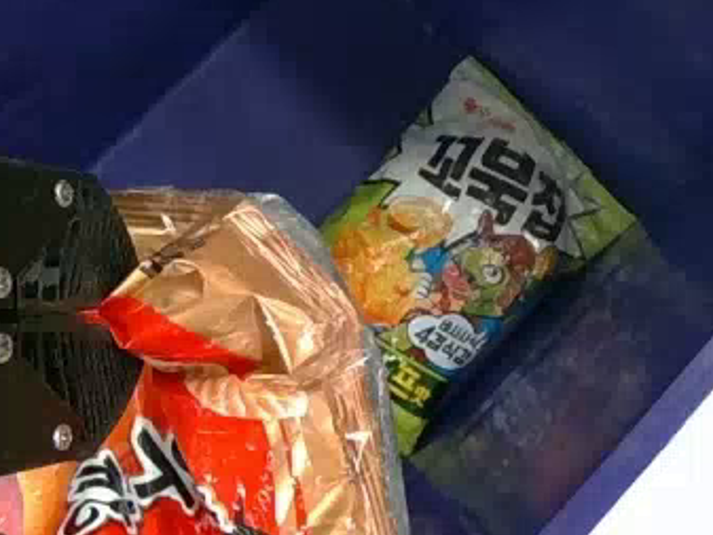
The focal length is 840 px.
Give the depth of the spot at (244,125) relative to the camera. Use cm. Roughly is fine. 39 centimeters
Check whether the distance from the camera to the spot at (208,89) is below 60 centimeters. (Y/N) Y
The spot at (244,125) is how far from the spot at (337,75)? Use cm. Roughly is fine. 5 centimeters
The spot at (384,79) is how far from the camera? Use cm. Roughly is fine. 39 centimeters
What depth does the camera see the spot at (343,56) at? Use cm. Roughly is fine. 39 centimeters
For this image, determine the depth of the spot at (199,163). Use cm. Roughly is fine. 38 centimeters
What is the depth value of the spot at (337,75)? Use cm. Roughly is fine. 39 centimeters
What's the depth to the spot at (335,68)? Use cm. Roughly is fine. 39 centimeters
